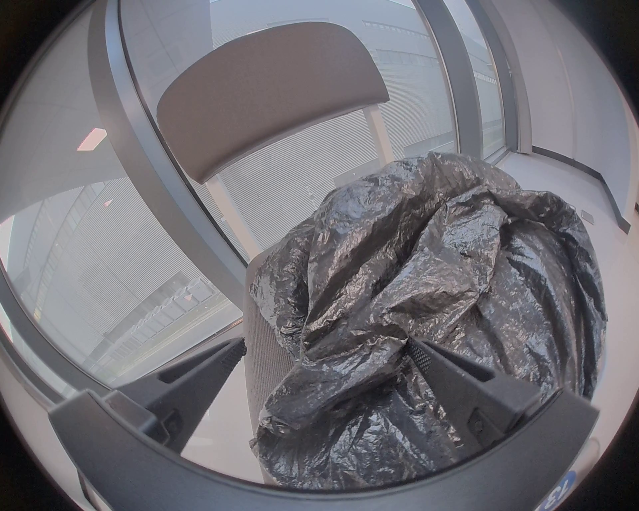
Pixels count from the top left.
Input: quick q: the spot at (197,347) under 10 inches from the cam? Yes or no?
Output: no
